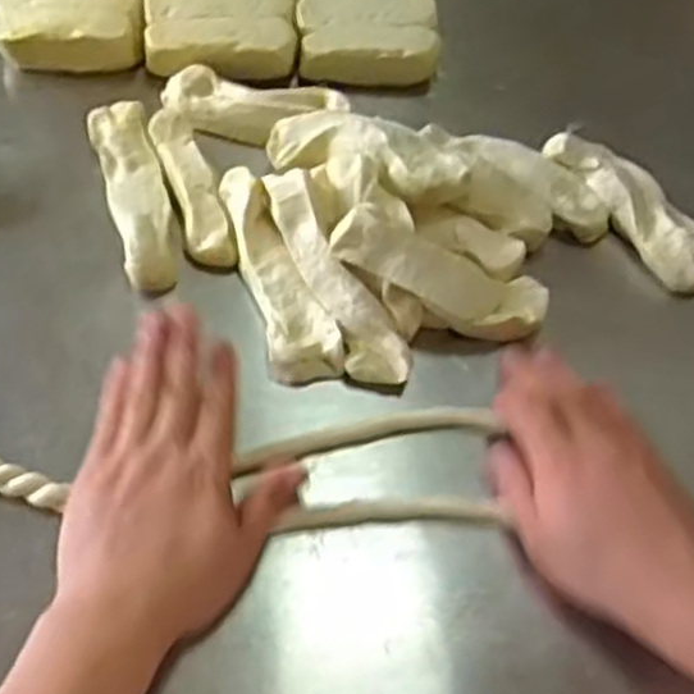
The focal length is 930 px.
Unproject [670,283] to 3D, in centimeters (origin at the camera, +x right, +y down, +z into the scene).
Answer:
(20.7, -3.9, 61.7)

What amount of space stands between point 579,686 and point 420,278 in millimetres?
248

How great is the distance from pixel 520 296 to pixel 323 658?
0.252m

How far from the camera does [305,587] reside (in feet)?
1.651

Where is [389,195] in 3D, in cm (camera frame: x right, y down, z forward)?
(2.7, -9.6, 60.6)

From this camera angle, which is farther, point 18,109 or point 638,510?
point 18,109

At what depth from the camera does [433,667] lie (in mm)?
490

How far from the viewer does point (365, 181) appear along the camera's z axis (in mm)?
600

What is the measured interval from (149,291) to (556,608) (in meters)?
0.317

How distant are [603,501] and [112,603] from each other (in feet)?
0.842

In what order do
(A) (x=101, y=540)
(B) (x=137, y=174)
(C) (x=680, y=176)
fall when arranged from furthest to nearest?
(C) (x=680, y=176) > (B) (x=137, y=174) > (A) (x=101, y=540)

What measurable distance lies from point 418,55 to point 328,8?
7.4cm

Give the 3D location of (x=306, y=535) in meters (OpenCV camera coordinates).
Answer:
(-0.023, 0.106, 0.517)

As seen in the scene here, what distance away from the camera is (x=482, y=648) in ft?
1.634

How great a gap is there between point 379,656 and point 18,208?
376 millimetres

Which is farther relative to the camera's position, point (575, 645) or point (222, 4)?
point (222, 4)

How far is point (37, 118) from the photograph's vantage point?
67.0 centimetres

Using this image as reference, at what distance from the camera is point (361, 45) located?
680 millimetres

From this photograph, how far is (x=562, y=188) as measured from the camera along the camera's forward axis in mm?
643

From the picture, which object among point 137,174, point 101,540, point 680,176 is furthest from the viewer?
point 680,176

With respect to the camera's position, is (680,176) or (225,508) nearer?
(225,508)

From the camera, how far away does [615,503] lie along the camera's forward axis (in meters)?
0.489

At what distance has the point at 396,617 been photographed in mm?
497
